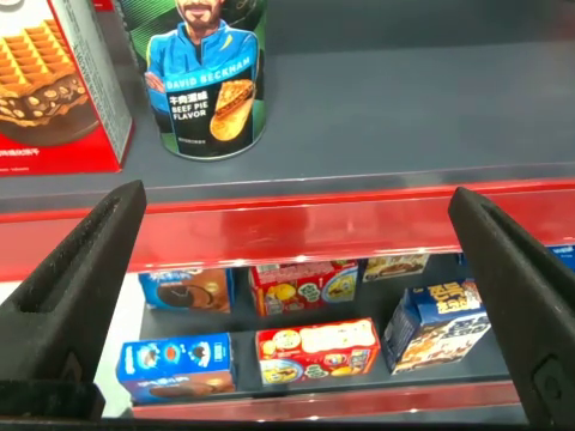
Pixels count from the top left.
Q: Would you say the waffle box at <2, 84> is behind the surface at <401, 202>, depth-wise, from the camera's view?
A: Nope.
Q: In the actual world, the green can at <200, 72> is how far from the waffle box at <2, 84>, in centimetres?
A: About 9.2 centimetres.
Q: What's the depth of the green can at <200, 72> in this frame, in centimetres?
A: About 18.9 centimetres.
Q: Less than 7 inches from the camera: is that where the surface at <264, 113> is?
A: Nope.
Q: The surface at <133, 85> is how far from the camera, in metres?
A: About 0.267 metres.
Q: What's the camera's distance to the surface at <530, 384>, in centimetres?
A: About 8.9 centimetres.
